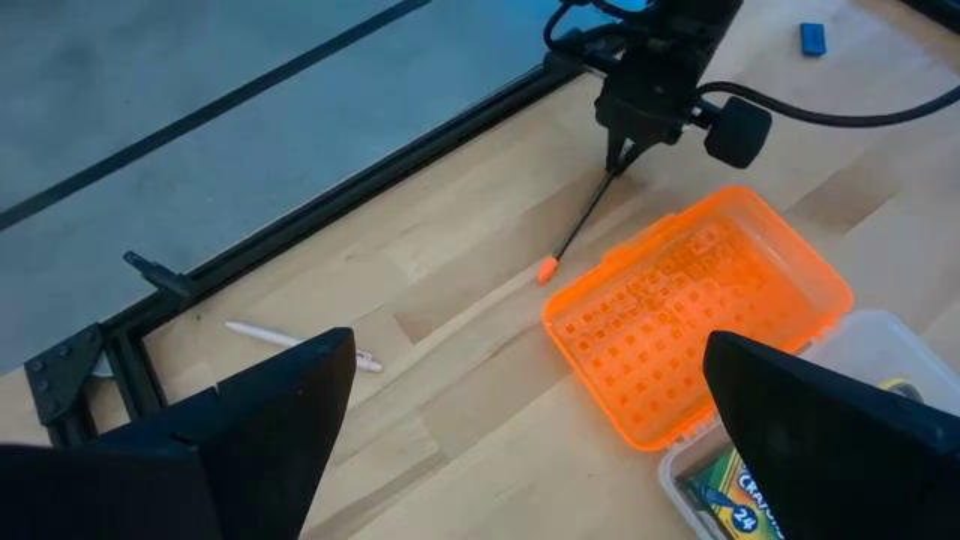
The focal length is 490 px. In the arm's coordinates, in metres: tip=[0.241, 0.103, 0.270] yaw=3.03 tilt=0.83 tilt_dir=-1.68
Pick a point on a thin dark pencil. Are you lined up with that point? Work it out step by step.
Thin dark pencil: pixel (581, 221)
Going straight down, the gripper lands at: (499, 475)
Gap right in the image ≈ 0.077 m
Gap up in the image ≈ 0.214 m
Image right, in the arm's axes = (cos(yaw), sin(yaw)) = (cos(3.03), sin(3.03)) = (-0.994, 0.111)
Image up, in the arm's axes = (-sin(yaw), cos(yaw)) = (-0.111, -0.994)
Move = gap right × image right + gap up × image up = 0.077 × (-0.994, 0.111) + 0.214 × (-0.111, -0.994) = (-0.100, -0.204) m
New position = tip + move = (0.241, 0.103) + (-0.100, -0.204) = (0.141, -0.101) m
Distance to move = √((-0.100)² + (-0.204)²) = 0.227 m
Lined up (within 0.02 m)? 0.227 ≥ 0.02, so no
